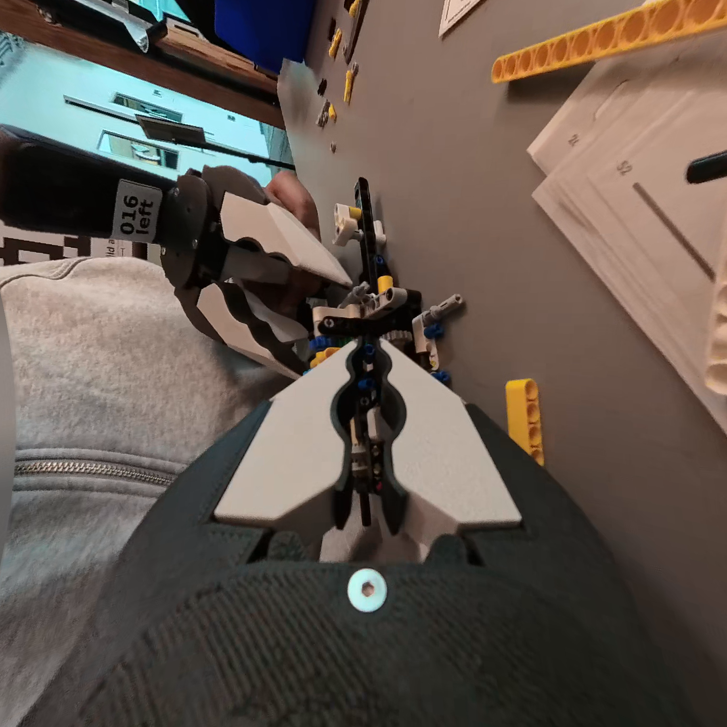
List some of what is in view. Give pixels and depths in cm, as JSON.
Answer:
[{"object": "blue box", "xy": [261, 22], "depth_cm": 37.3}, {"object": "assembly", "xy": [371, 315], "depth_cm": 16.3}, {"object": "small blue pin", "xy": [367, 350], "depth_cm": 13.6}, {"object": "short yellow beam", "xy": [521, 416], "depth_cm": 11.2}]

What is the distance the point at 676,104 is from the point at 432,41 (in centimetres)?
15.2

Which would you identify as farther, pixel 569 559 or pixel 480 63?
pixel 480 63

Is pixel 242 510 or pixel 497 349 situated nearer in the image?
pixel 242 510

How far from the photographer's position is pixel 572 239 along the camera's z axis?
104 mm

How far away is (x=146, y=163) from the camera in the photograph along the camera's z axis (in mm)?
4026

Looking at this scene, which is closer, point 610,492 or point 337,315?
point 610,492

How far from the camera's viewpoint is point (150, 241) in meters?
0.229

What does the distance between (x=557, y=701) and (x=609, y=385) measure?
82 mm

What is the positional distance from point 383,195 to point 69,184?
0.580 feet

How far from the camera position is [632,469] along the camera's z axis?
3.43 inches

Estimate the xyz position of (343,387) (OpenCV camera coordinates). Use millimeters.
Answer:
(-6, 8, 101)

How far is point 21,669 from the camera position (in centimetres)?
16.7

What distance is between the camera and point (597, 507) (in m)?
0.095

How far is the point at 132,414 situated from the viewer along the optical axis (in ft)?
0.813

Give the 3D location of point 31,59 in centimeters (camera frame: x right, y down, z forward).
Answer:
(-388.8, -356.0, 390.4)

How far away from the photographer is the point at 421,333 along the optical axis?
0.529ft

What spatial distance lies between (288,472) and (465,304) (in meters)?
0.112
